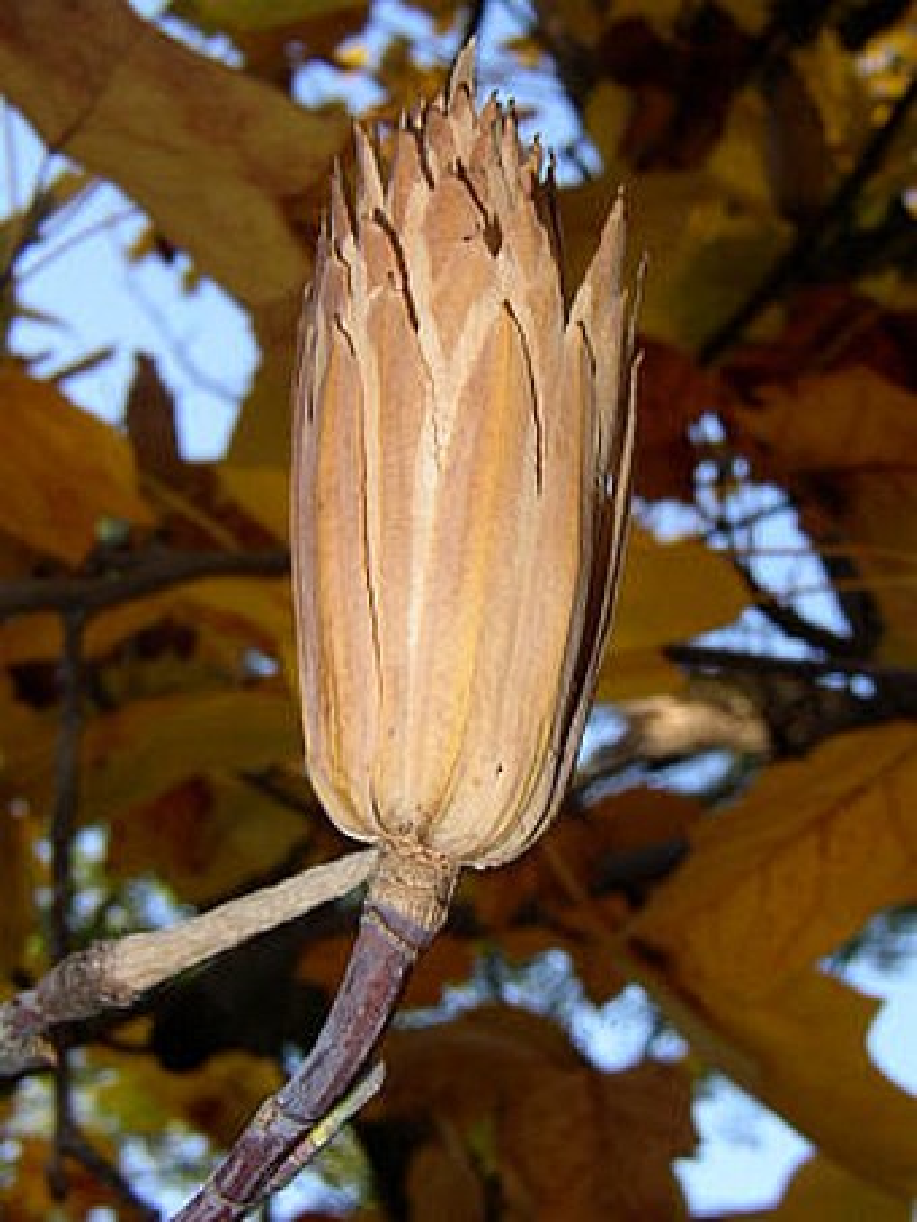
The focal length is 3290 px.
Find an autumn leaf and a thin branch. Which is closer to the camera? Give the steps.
Autumn leaf: pixel (548, 1115), depth: about 43.3 cm
Thin branch: pixel (66, 869), depth: about 34.7 cm
Compare the depths: 34.7 < 43.3
Closer to the camera: thin branch
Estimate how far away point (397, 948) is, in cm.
22.4
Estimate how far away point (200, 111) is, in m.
0.33
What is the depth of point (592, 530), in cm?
23.1
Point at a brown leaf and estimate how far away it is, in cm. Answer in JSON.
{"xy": [184, 743], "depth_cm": 41.0}
